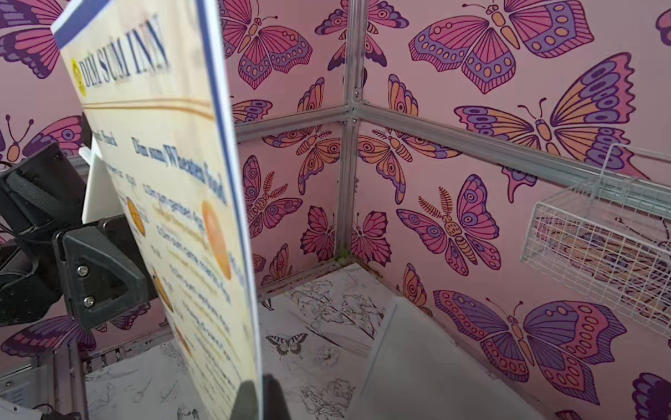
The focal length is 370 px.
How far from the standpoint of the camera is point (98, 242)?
225 millimetres

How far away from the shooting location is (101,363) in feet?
2.402

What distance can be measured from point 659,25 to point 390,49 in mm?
432

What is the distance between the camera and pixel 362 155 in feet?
3.329

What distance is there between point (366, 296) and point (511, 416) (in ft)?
1.869

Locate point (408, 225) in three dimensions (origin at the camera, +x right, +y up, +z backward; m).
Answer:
(0.161, -0.032, -0.954)

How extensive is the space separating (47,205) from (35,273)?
6.1 cm

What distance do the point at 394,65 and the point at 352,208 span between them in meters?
0.384

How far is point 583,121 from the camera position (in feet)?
2.073

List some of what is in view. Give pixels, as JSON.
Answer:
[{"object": "narrow white wire rack", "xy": [656, 267]}]

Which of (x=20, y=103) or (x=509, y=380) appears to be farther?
(x=509, y=380)

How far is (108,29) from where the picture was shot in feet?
0.284

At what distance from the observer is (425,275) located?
3.117 feet

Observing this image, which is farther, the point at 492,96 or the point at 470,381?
the point at 492,96

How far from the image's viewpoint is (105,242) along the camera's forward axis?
226 mm

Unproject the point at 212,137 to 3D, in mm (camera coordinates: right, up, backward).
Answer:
(-23, 13, -67)

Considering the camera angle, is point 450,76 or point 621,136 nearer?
point 621,136

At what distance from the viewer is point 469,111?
76.0 cm
